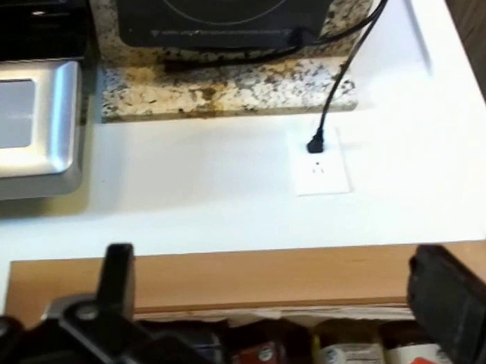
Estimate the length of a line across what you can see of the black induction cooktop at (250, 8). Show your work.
Real size ≈ 28.4 cm
Edge pixels: (118, 8), (327, 8)
Apparent size = 327 − 118 = 209 px
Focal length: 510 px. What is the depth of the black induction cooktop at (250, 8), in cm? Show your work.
Distance = focal length × real size / apparent size = 510 × 28.4 / 209 = 69.3 cm
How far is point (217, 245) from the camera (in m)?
0.738
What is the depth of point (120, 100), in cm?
83.6
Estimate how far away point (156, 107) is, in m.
0.826
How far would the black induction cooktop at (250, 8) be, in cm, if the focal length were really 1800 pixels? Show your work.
Distance = focal length × real size / apparent size = 1800 × 28.4 / 209 = 244.6 cm
